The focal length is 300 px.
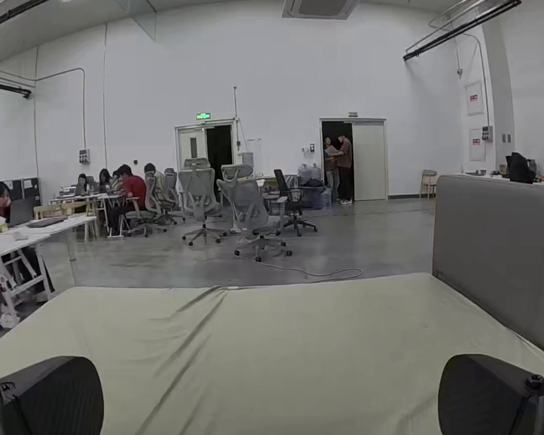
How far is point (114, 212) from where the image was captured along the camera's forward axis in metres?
4.865

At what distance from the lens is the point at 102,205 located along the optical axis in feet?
16.143

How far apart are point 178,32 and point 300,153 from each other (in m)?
3.838

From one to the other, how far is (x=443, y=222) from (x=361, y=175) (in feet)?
17.590

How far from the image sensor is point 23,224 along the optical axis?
1989mm

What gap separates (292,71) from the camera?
5816 millimetres

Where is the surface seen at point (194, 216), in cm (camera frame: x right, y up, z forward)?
(-114.0, 0.6, 430.3)

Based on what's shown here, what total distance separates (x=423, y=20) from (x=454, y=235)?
6.904 metres

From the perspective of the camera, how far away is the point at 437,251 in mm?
1367

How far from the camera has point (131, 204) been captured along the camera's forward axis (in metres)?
4.896

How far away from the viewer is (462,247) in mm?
1147

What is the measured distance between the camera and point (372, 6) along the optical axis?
5437mm

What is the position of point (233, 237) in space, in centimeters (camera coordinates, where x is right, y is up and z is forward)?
(-55.3, -29.8, 430.6)

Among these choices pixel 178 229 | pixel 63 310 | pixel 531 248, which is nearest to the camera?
pixel 531 248

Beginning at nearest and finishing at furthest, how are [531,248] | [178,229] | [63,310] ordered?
[531,248], [63,310], [178,229]

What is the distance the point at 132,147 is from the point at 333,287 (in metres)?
6.129

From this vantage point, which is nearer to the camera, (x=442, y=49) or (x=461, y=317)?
(x=461, y=317)

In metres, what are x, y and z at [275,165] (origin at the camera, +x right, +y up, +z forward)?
(0.073, 1.119, 6.303)

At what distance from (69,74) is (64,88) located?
350 millimetres

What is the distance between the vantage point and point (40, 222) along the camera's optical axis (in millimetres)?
2020

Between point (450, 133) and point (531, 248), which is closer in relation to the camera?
point (531, 248)

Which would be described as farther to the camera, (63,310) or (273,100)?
(273,100)

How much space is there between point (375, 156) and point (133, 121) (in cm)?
546.5
